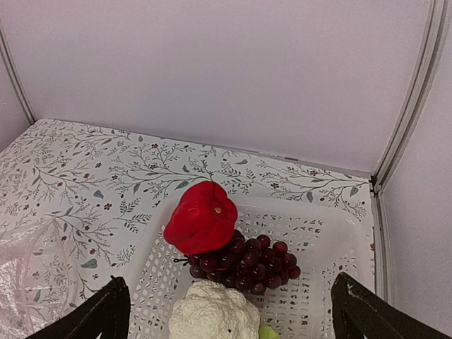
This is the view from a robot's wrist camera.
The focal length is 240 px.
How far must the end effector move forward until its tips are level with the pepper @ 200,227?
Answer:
128 millimeters forward.
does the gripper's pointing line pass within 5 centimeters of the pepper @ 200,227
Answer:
no
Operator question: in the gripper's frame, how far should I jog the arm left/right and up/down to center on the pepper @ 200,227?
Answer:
28 millimeters left, then 69 millimeters down.
